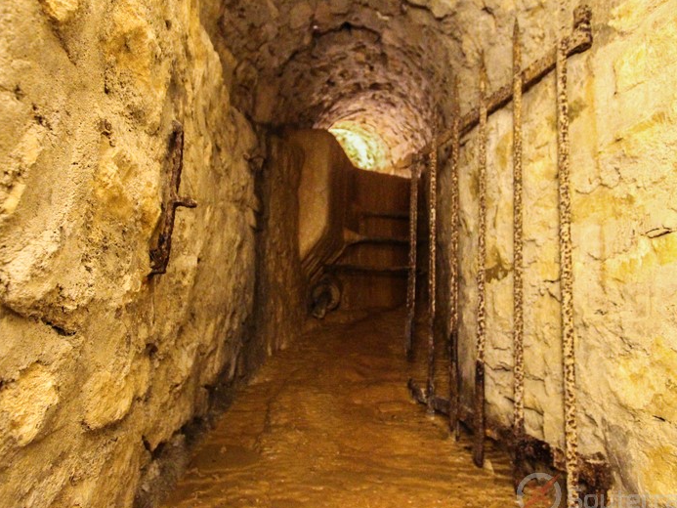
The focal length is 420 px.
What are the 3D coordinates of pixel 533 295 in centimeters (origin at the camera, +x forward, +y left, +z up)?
(191, -89, -19)

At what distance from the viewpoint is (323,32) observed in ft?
11.1

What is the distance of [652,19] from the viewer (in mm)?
1395

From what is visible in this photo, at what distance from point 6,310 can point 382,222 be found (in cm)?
434

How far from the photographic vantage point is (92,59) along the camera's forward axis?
1032 millimetres

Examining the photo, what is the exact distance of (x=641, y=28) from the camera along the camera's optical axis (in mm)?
1434

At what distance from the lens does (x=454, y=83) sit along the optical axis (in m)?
2.84

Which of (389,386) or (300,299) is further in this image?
(300,299)

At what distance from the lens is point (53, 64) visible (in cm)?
88

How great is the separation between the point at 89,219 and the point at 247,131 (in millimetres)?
2084

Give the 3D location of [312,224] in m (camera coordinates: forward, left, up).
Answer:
(4.12, 0.26, 0.29)

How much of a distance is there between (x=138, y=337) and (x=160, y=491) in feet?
2.41

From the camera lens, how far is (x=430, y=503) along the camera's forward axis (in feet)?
5.65

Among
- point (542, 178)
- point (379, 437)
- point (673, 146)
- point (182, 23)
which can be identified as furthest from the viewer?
point (379, 437)

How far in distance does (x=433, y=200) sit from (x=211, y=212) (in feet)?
4.48

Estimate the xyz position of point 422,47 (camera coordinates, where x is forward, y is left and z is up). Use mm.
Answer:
(3154, -635, 1555)

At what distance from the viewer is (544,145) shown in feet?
6.18

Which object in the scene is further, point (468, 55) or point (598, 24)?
point (468, 55)

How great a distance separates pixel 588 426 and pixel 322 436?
130cm

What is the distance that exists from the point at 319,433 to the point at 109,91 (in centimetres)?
192

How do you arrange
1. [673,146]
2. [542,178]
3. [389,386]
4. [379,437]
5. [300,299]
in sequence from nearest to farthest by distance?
[673,146], [542,178], [379,437], [389,386], [300,299]

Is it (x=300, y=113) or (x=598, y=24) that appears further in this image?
(x=300, y=113)

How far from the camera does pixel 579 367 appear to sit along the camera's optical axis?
1608 millimetres
